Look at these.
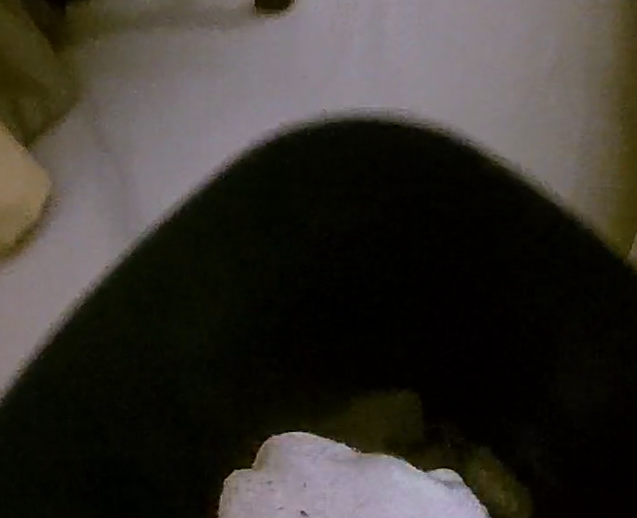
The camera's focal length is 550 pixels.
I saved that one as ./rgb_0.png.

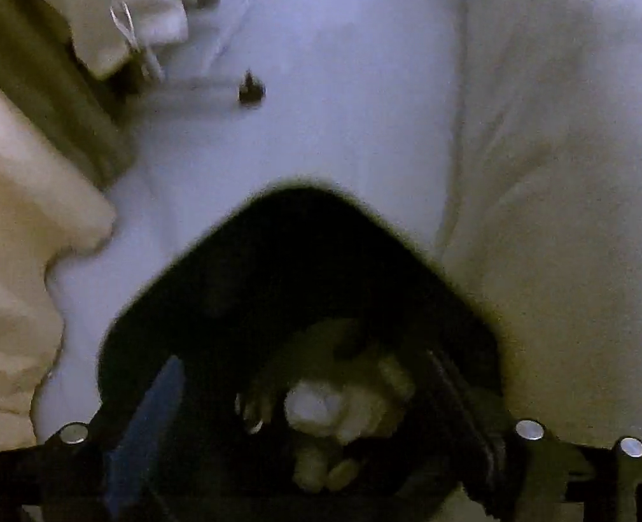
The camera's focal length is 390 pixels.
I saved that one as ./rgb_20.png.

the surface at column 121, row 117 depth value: 69.8 centimeters
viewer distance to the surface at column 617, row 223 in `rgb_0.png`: 41.7 centimeters
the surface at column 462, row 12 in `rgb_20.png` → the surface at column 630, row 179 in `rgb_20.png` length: 83.5 centimeters
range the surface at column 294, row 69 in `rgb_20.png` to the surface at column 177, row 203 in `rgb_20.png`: 34.7 centimeters
